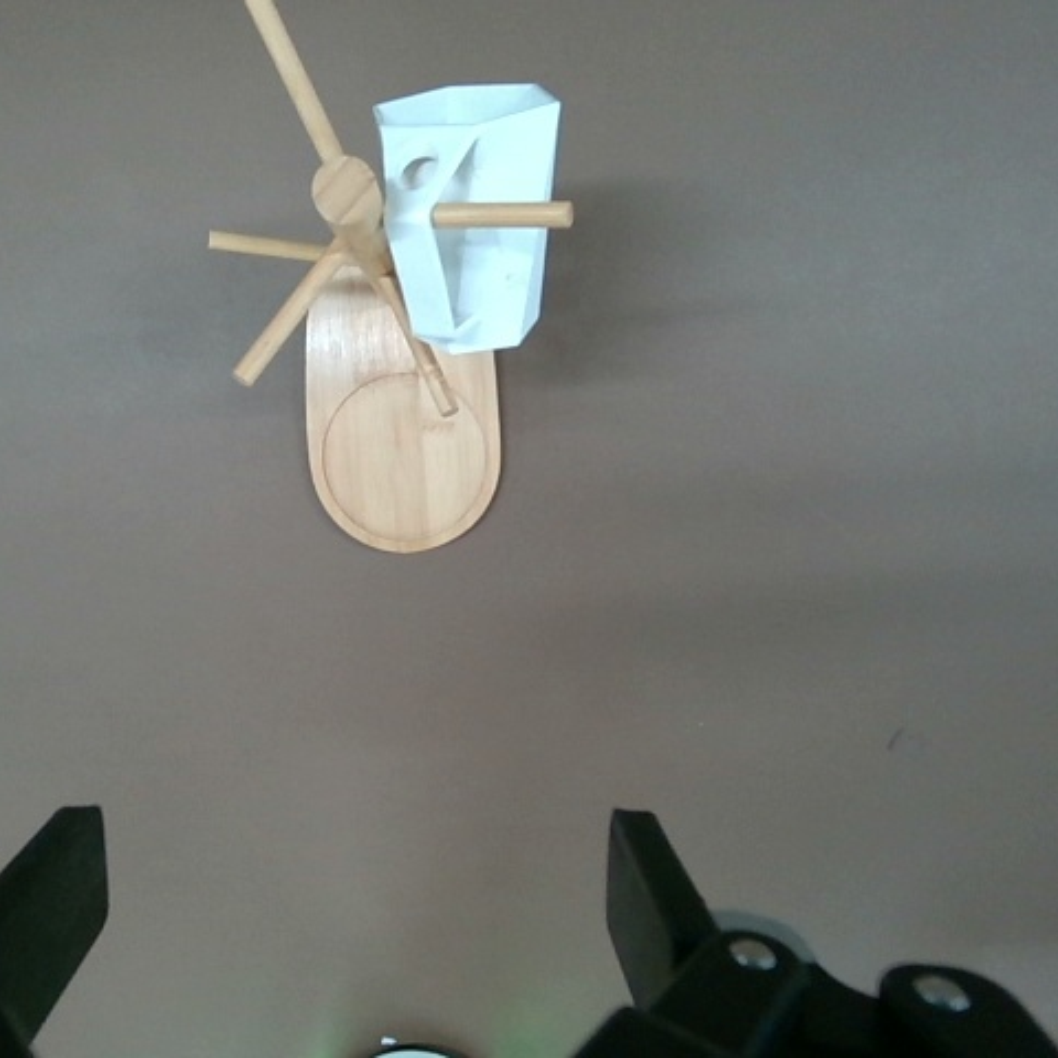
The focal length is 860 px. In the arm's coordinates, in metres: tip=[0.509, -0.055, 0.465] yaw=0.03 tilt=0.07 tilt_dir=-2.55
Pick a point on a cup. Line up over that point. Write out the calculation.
Cup: at (503, 276)
Spot straight below the gripper: (432, 544)
Offset right in the picture ≈ 0.043 m
Offset up in the picture ≈ 0.151 m
Picture right, in the arm's axes = (cos(yaw), sin(yaw)) = (cos(0.03), sin(0.03)) = (1.000, 0.030)
Picture up, in the arm's axes = (-sin(yaw), cos(yaw)) = (-0.030, 1.000)
Move = offset right × picture right + offset up × picture up = 0.043 × (1.000, 0.030) + 0.151 × (-0.030, 1.000) = (0.038, 0.152) m
Target = tip + move = (0.509, -0.055) + (0.038, 0.152) = (0.547, 0.097) m
Length of the move = √(0.038² + 0.152²) = 0.157 m
Lined up already (within 0.02 m)? 0.157 ≥ 0.02, so no
